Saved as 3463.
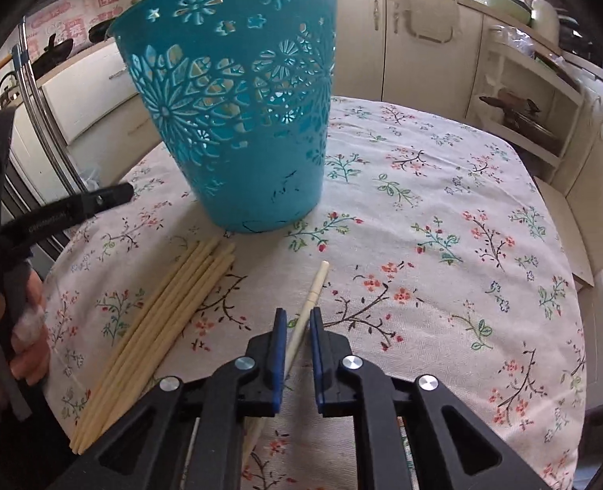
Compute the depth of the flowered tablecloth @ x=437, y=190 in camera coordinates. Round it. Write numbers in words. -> nineteen centimetres
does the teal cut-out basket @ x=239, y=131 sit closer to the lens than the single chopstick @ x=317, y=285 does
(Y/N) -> Y
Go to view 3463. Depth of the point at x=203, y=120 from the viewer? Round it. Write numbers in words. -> nine centimetres
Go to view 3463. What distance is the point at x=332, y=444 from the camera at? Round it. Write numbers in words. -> eight centimetres
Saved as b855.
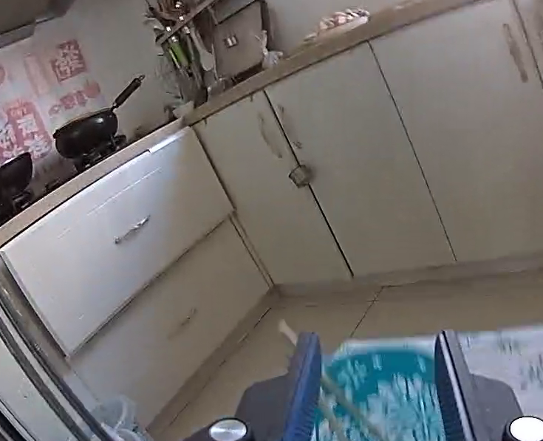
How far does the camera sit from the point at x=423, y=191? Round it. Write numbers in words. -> one hundred sixteen centimetres
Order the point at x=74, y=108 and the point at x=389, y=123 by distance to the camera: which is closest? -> the point at x=389, y=123
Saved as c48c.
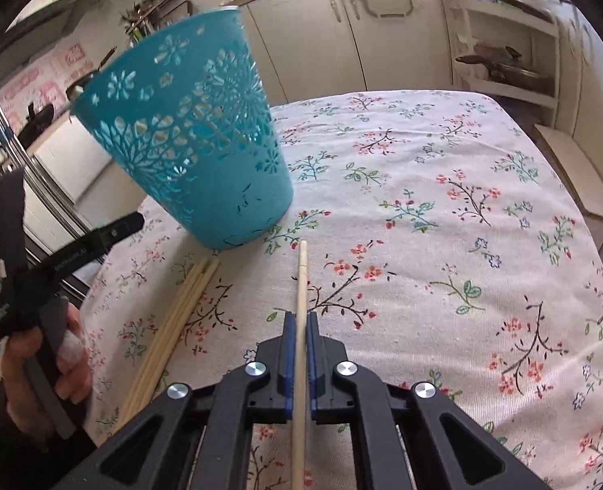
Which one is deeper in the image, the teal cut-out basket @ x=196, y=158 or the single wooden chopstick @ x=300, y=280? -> the single wooden chopstick
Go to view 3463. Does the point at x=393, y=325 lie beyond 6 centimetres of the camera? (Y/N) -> Y
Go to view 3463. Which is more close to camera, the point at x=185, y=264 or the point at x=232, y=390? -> the point at x=232, y=390
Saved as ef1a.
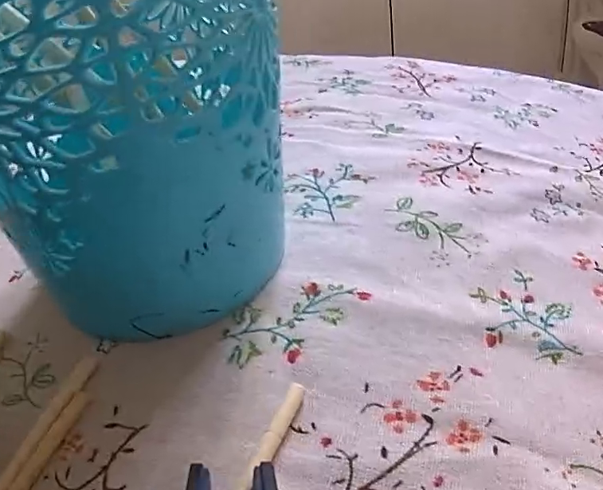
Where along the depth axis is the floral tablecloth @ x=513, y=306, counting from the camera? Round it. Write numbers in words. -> sixteen centimetres
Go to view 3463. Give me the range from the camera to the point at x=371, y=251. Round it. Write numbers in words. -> fifteen centimetres
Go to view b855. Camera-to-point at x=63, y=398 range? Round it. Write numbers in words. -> sixty-four centimetres
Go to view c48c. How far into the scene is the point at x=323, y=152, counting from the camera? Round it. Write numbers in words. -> twenty-four centimetres
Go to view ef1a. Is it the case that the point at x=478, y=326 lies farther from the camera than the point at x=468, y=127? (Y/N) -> N
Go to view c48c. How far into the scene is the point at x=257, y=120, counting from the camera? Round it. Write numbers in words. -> fourteen centimetres
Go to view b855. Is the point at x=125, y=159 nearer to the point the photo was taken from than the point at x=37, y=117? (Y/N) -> Y
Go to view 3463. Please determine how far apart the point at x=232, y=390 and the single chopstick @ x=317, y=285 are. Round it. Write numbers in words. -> nine centimetres
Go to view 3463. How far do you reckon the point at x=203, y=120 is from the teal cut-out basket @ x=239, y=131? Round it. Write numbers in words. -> two centimetres
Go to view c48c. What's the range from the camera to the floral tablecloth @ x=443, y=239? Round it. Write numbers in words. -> fourteen centimetres
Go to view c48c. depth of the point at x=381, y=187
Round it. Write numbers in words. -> eighteen centimetres
